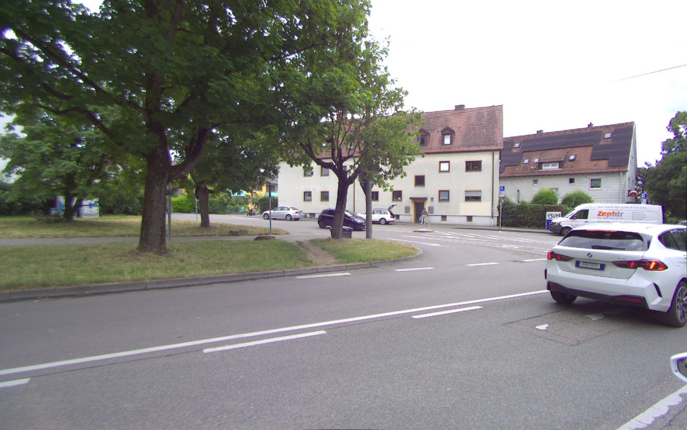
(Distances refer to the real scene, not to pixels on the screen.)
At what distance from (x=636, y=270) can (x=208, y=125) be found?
1016 cm

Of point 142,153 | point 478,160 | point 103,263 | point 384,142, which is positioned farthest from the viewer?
point 478,160

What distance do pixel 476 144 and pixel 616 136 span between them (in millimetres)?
19441

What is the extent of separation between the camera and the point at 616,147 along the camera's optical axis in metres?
39.3

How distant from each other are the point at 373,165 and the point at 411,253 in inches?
160

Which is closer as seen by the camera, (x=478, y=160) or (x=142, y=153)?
(x=142, y=153)

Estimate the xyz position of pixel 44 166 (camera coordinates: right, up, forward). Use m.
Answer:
(-15.21, 2.46, 17.76)

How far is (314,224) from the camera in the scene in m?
27.2

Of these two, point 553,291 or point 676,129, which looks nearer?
point 553,291

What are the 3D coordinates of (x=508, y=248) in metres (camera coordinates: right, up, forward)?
(7.14, -1.32, 15.49)

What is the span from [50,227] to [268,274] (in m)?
15.5

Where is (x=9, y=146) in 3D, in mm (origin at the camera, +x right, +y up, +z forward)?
(-16724, 3390, 17520)

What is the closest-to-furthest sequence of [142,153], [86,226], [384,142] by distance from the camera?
1. [142,153]
2. [384,142]
3. [86,226]

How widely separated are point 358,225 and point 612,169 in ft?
102

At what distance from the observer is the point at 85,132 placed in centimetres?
1884

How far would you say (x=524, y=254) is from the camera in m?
13.9

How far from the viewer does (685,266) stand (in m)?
5.27

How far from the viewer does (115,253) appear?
8.77 m

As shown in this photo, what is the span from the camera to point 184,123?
416 inches

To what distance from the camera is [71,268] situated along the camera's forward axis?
7.25 metres

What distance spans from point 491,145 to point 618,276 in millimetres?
30647

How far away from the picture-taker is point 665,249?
17.1 feet

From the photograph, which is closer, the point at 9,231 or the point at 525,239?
the point at 9,231
